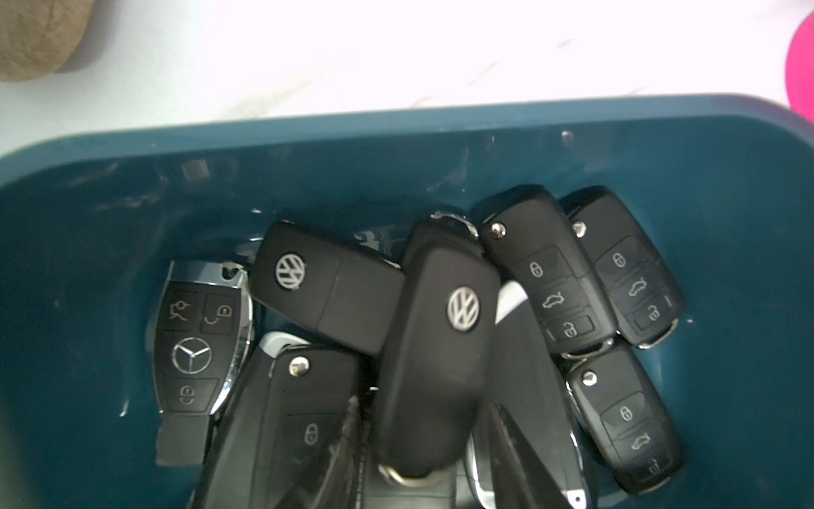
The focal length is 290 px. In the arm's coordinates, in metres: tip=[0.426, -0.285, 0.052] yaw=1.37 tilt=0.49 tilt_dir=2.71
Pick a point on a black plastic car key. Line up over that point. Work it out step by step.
Black plastic car key: pixel (437, 351)
Spot straight below the gripper: (413, 415)
Error right in the image ≈ 0.005 m
Error up in the image ≈ 0.024 m
Image right, in the arm's axes = (cos(yaw), sin(yaw)) = (cos(1.37), sin(1.37)) = (0.199, 0.980)
Image up, in the arm's axes = (-sin(yaw), cos(yaw)) = (-0.980, 0.199)
Move = error right · image right + error up · image up = 0.005 · (0.199, 0.980) + 0.024 · (-0.980, 0.199) = (-0.023, 0.010) m
New position = tip + move = (0.426, -0.285) + (-0.023, 0.010) = (0.403, -0.275) m
Distance to move = √((-0.023)² + 0.010²) = 0.025 m
Lined up to begin with (within 0.02 m)? 0.025 ≥ 0.02, so no
